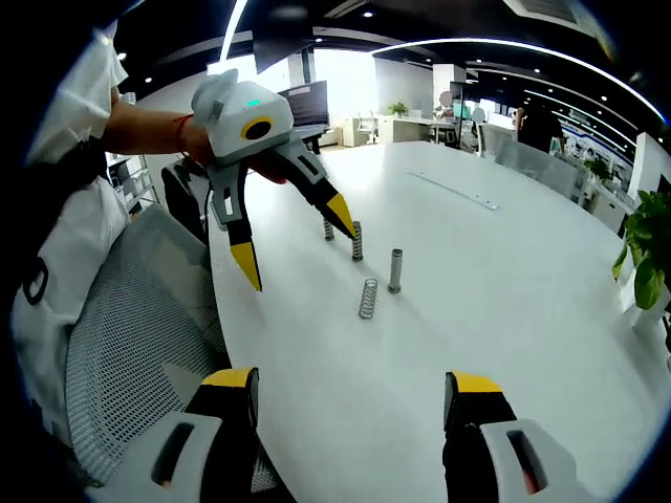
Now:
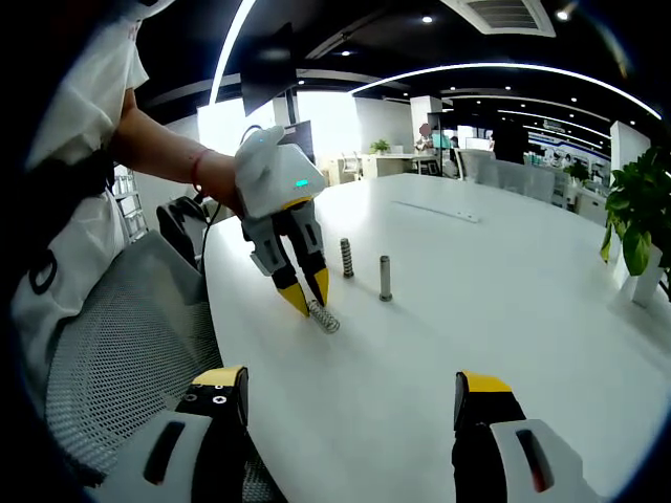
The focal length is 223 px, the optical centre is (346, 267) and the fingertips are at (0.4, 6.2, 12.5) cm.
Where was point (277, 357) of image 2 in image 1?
[284, 350]
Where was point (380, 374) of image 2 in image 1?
[382, 375]
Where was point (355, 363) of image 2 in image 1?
[361, 361]
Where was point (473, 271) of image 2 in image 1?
[484, 268]
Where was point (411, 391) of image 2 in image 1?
[411, 394]
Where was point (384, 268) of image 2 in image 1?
[396, 262]
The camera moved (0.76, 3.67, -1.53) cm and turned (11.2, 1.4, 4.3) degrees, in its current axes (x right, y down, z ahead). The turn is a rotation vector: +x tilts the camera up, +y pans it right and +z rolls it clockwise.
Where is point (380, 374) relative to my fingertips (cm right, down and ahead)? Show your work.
Match in image 1: (382, 375)
Lens distortion: small
With the camera's turn undone = (382, 375) rotated by (-11.2, -1.4, -4.3) degrees = (391, 431)
Shift in y = 431 - 374 = 57 px
Pixels from centre = 431 - 267 = 164 px
Depth = (focal length * move down - pixels from centre * move ahead) / shift = (223 * 3.67 - 164 * (-1.53)) / 57 = (818.41 - (-250.92)) / 57 = 1069.33 / 57 = 18.8 cm
Right of the camera ≈ 3.1 cm
Down from the camera ≈ 9.9 cm
From the fingertips = (right, down, depth) - fingertips = (3.1, 9.9, 18.8) - (0.4, 6.2, 12.5) = (2.7, 3.7, 6.3) cm
Between the fingers? no
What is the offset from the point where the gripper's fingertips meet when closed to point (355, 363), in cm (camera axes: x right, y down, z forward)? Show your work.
Match in image 1: (361, 361)
Lens distortion: small
With the camera's turn undone = (361, 361) rotated by (-11.2, -1.4, -4.3) degrees = (366, 416)
Shift in y = 416 - 363 = 53 px
Pixels from centre = 416 - 267 = 149 px
Depth = (focal length * move down - pixels from centre * move ahead) / shift = (223 * 3.67 - 149 * (-1.53)) / 53 = (818.41 - (-227.97)) / 53 = 1046.38 / 53 = 19.7 cm
Right of the camera ≈ 0.9 cm
Down from the camera ≈ 9.1 cm
From the fingertips = (right, down, depth) - fingertips = (0.9, 9.1, 19.7) - (0.4, 6.2, 12.5) = (0.5, 2.9, 7.2) cm
Between the fingers? no
